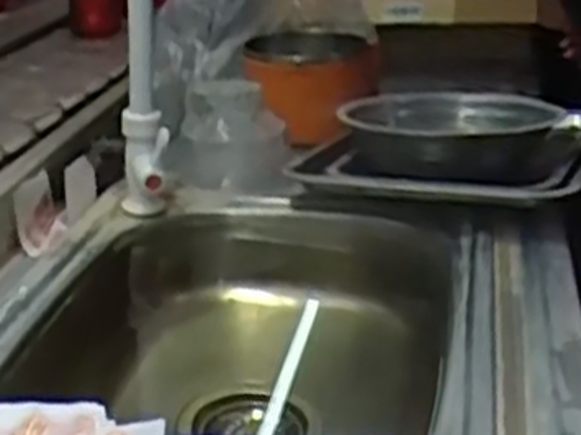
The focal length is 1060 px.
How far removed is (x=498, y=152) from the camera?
3.030 ft

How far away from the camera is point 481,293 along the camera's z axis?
2.588 ft

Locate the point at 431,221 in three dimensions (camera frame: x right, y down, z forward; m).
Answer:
(0.121, 0.004, 0.915)

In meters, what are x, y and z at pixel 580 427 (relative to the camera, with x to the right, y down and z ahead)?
(0.166, 0.121, 0.611)

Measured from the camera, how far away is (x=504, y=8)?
4.864 feet

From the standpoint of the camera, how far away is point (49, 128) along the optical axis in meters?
1.091

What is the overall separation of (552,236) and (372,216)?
154 mm

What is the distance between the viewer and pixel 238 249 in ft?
3.248

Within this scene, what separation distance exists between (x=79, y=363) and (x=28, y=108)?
0.316 metres

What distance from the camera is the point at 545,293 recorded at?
78.6 cm

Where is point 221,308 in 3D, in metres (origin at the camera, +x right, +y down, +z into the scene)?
(-0.057, 0.075, 0.871)

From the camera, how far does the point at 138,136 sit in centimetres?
91.7

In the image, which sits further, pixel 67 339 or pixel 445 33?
pixel 445 33

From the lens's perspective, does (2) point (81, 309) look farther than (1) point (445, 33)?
No

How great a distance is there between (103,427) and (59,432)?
0.024 m

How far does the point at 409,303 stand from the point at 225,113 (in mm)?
254

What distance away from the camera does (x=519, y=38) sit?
148.5 centimetres

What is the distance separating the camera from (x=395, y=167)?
0.969 m

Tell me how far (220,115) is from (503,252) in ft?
0.976

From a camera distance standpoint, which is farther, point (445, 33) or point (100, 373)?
point (445, 33)

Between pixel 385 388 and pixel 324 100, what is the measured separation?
0.406 metres
